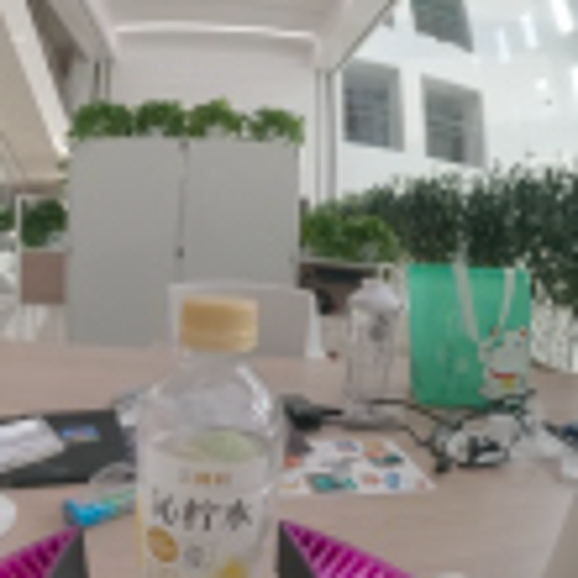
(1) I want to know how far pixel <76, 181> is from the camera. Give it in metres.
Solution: 2.783
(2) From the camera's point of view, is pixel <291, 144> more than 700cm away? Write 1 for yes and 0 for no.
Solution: 0
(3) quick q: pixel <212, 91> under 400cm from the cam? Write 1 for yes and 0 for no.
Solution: 0
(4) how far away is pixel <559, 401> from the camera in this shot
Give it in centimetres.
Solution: 88.7
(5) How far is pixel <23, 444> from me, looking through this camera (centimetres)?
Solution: 42.4
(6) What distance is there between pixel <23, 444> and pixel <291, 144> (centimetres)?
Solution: 294.1
